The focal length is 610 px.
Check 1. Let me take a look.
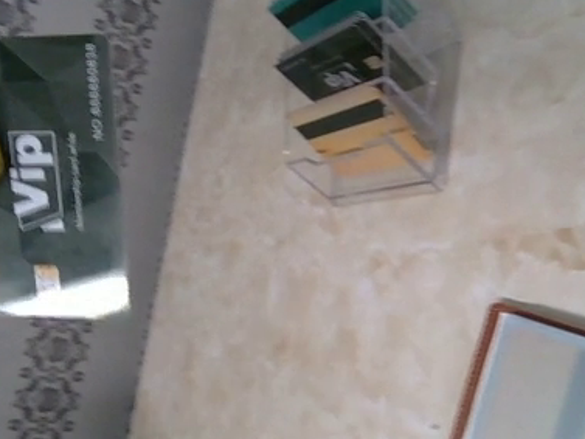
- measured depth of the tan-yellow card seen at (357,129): 369 mm.
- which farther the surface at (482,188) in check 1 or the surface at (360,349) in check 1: The surface at (360,349) in check 1.
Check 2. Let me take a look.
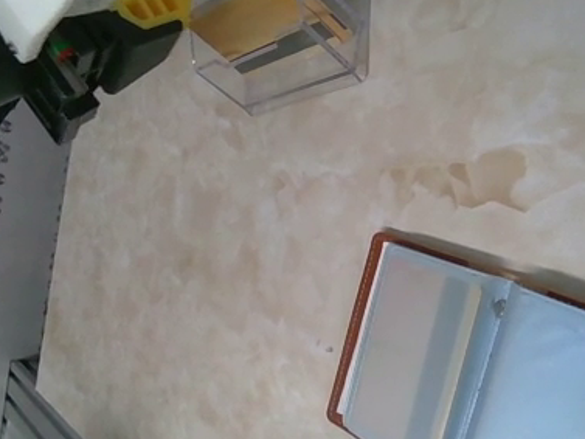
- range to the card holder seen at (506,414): 232 mm.
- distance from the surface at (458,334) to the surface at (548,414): 50 mm.
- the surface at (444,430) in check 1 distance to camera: 307 mm.
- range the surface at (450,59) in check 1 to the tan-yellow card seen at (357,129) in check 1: 69 mm.
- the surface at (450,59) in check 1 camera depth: 366 mm.
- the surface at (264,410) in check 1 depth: 451 mm.
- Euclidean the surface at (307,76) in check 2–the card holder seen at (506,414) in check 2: 225 mm.
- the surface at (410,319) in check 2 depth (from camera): 277 mm.
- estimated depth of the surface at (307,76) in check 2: 370 mm.
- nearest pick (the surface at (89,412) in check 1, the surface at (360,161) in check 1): The surface at (360,161) in check 1.
